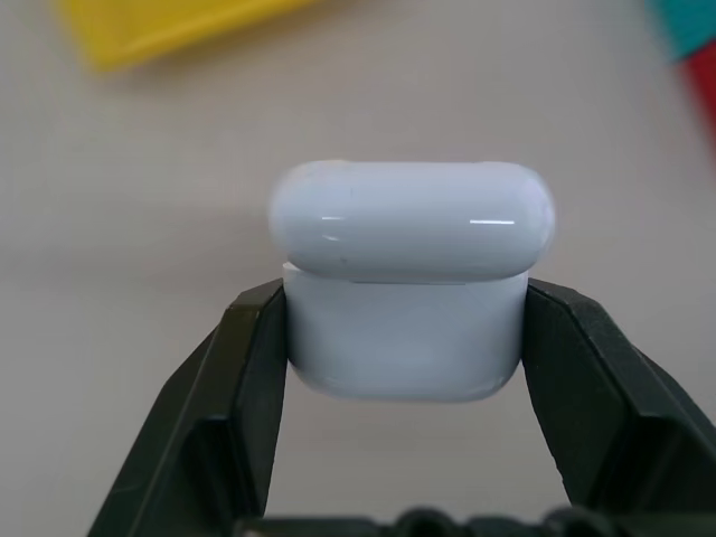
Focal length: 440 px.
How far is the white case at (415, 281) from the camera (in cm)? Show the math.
Real size ≈ 4.8 cm
Edge pixels: (283, 280), (526, 282)
Size in the image = sqrt((526 - 283)^2 + (282 - 280)^2) = 243 px
Depth = focal length * real size / size in the image = 440 * 4.8 / 243 = 8.7 cm
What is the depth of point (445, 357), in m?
0.087
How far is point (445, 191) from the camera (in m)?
0.075
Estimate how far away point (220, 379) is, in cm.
6.5
